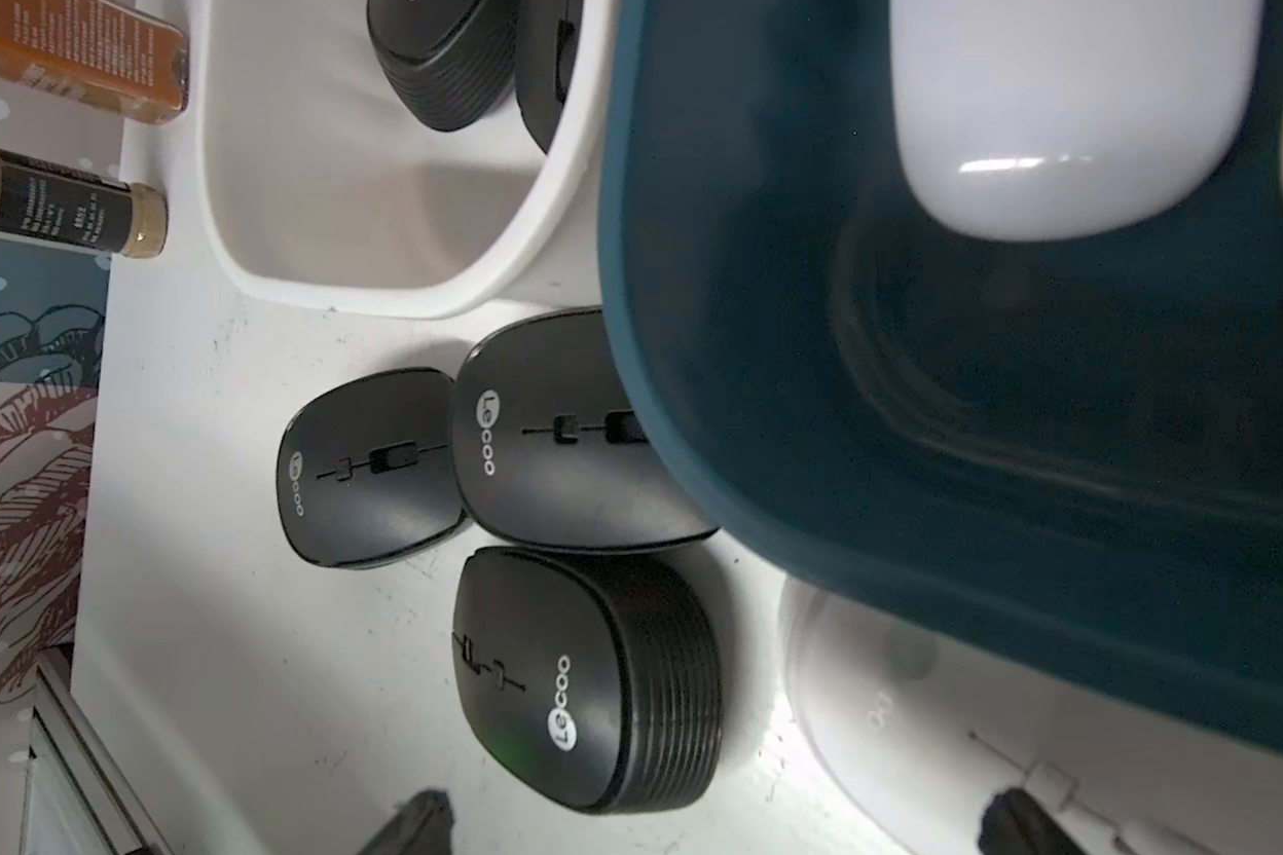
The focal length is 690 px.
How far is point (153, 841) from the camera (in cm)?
38.3
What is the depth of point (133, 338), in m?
0.412
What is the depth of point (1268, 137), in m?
0.113
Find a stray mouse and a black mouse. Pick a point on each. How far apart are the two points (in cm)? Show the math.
Stray mouse: at (585, 652), depth ≈ 16.1 cm
Black mouse: at (564, 480), depth ≈ 16.9 cm
Gap in the image plane ≈ 3.7 cm
Depth gap = 16.9 - 16.1 = 0.8 cm
Distance = √(gap in the image plane² + depth gap²) = √(3.7² + 0.8²) = 3.8 cm
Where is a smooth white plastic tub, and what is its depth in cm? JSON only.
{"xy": [379, 215], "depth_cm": 22.9}
